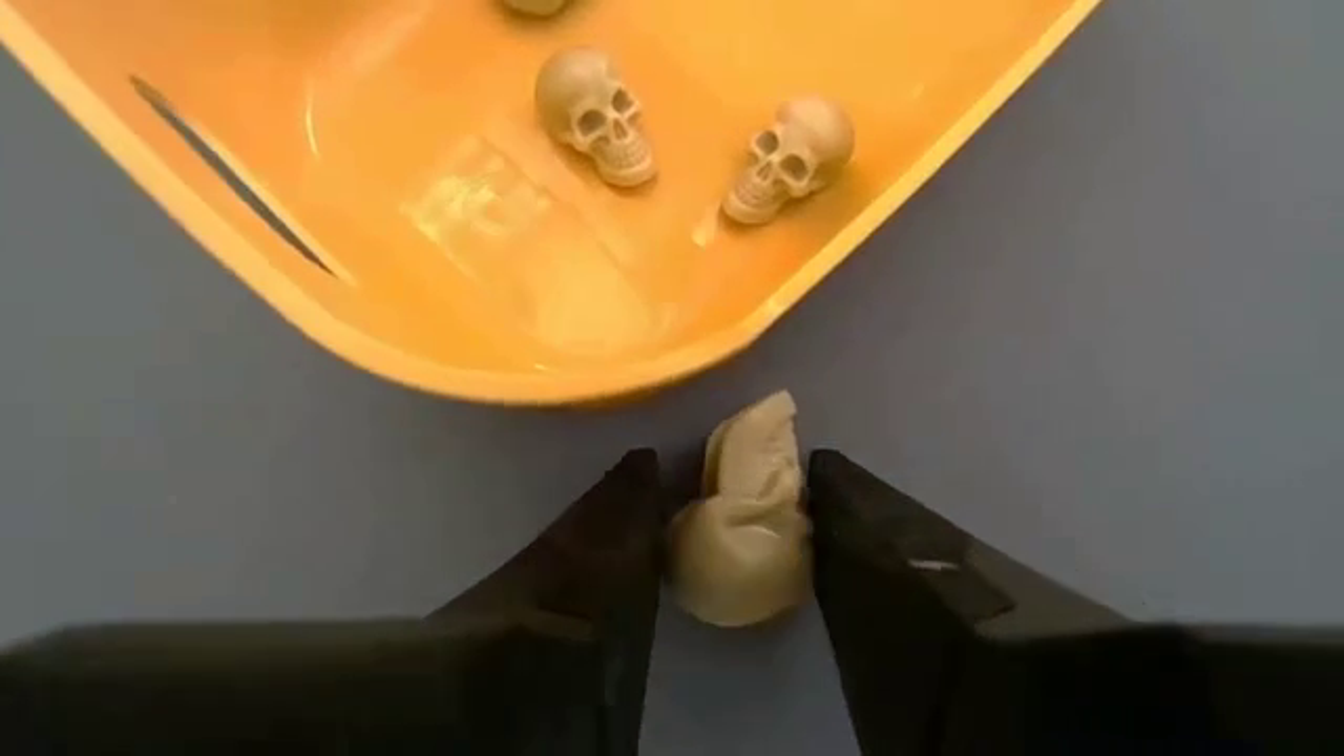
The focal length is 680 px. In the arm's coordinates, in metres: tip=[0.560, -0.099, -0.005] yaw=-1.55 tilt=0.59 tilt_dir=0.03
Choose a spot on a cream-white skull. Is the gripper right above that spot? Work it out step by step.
Cream-white skull: pixel (584, 101)
Where the gripper would land: (735, 492)
Error right in the picture ~ -0.024 m
Error up in the picture ~ 0.061 m
Picture right, in the arm's axes = (cos(yaw), sin(yaw)) = (cos(-1.55), sin(-1.55)) = (0.021, -1.000)
Picture up, in the arm's axes = (-sin(yaw), cos(yaw)) = (1.000, 0.021)
Move = error right * picture right + error up * picture up = -0.024 * (0.021, -1.000) + 0.061 * (1.000, 0.021) = (0.060, 0.025) m
Goal = tip + move = (0.560, -0.099) + (0.060, 0.025) = (0.620, -0.074) m
Length of the move = sqrt(0.060**2 + 0.025**2) = 0.065 m
Lined up (within 0.02 m)? 0.065 >= 0.02, so no
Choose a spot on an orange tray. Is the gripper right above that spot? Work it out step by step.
Orange tray: pixel (320, 122)
Where the gripper would land: (735, 492)
Error right in the picture ~ -0.068 m
Error up in the picture ~ 0.059 m
Picture right, in the arm's axes = (cos(yaw), sin(yaw)) = (cos(-1.55), sin(-1.55)) = (0.021, -1.000)
Picture up, in the arm's axes = (-sin(yaw), cos(yaw)) = (1.000, 0.021)
Move = error right * picture right + error up * picture up = -0.068 * (0.021, -1.000) + 0.059 * (1.000, 0.021) = (0.058, 0.069) m
Goal = tip + move = (0.560, -0.099) + (0.058, 0.069) = (0.618, -0.030) m
Length of the move = sqrt(0.058**2 + 0.069**2) = 0.090 m
Lined up (within 0.02 m)? 0.090 >= 0.02, so no
